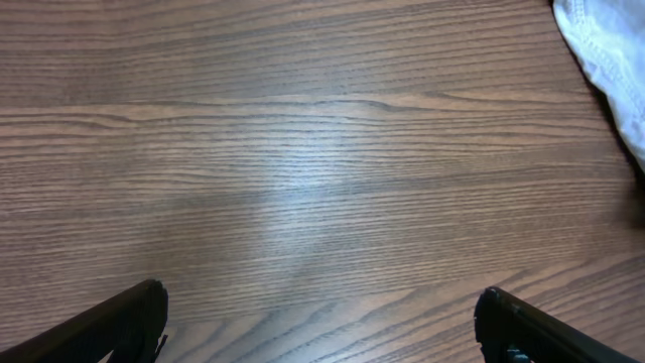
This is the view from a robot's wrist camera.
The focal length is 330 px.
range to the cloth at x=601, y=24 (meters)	0.33
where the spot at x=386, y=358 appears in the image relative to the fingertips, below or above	below
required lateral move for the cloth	right
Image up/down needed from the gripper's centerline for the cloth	up
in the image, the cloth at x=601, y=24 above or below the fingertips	above
